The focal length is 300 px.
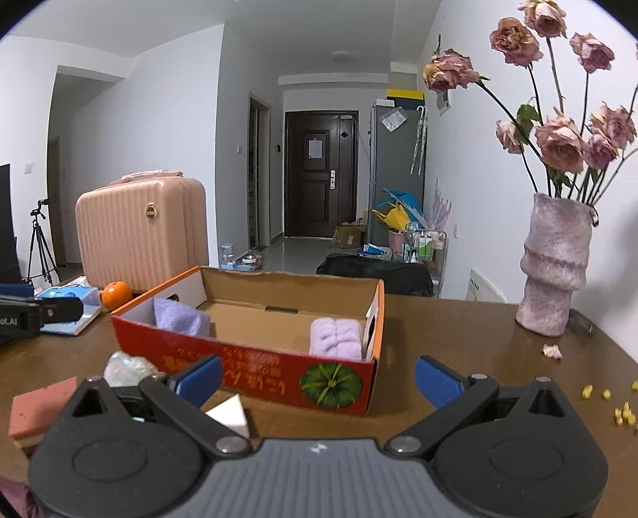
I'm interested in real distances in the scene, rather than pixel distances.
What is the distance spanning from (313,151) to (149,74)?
112.10 inches

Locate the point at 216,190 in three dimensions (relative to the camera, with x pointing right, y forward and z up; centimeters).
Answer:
(-100.2, 265.6, 94.8)

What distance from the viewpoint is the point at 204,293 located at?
21.03 inches

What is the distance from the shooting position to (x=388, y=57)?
9.528 feet

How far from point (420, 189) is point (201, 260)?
2.681m

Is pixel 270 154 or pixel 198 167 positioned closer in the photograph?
pixel 198 167

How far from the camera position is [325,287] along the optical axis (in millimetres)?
479

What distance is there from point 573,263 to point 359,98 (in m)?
4.669

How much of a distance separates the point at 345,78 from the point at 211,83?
234.8 centimetres

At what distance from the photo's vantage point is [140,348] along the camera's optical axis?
1.033 ft

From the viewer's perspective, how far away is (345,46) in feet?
8.855

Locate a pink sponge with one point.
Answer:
[40, 406]

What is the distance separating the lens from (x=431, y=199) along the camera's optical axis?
241.4 cm

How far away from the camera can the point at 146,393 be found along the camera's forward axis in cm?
7.2

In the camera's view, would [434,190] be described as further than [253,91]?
No

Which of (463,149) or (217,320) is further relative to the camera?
(463,149)

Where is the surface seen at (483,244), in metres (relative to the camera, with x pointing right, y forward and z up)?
(0.781, 1.257, 0.207)

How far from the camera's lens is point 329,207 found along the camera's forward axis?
4716 millimetres
